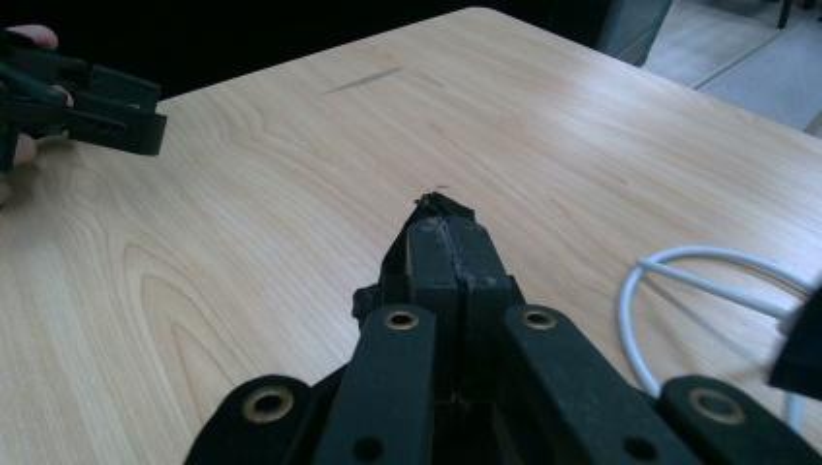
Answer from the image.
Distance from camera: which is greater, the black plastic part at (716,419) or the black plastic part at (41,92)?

the black plastic part at (41,92)

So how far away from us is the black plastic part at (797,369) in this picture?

0.096 m

